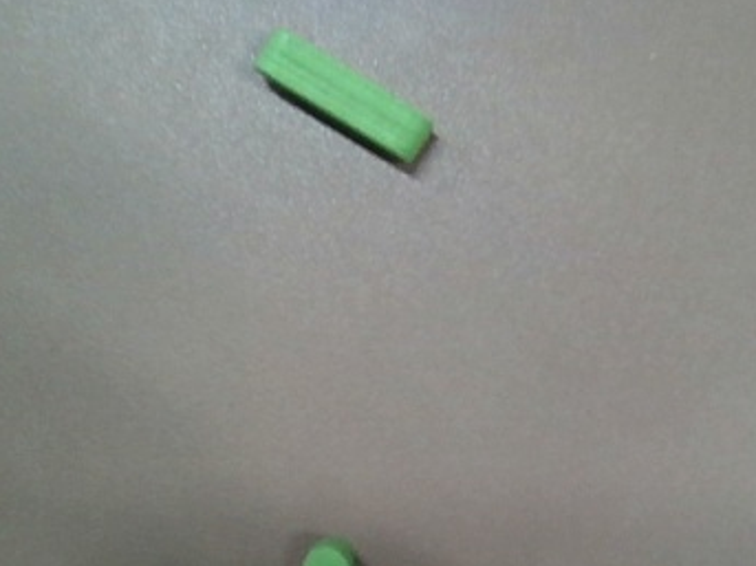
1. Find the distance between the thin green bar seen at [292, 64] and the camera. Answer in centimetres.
14.7
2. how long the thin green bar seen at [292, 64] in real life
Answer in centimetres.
3.3
